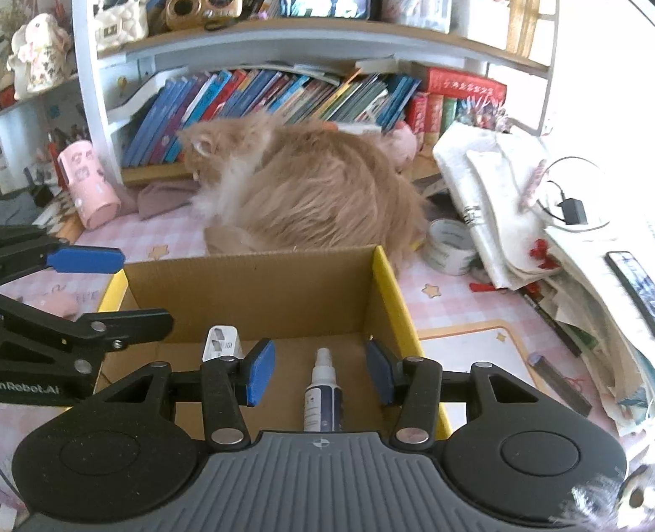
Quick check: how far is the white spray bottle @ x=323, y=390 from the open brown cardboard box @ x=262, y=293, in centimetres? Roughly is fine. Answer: 10 centimetres
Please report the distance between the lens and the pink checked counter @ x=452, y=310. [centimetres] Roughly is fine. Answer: 37 centimetres
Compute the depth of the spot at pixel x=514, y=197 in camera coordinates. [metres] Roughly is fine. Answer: 0.43 metres
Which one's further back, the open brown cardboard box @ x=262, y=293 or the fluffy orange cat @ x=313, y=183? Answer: the fluffy orange cat
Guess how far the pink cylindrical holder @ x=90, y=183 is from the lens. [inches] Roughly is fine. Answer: 17 inches
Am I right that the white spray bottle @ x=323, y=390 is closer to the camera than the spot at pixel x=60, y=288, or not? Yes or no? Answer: yes
